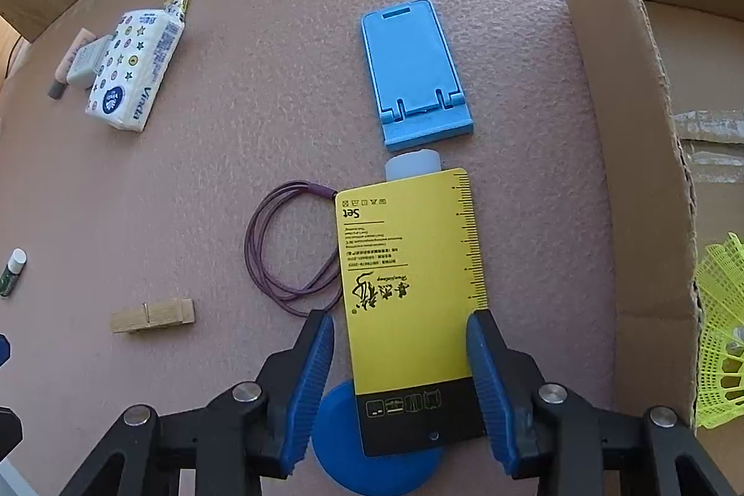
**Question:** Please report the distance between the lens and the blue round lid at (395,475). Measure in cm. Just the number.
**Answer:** 11.5

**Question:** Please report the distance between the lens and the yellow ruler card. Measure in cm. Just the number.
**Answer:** 12.7

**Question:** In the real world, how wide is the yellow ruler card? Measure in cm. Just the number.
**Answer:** 4.6

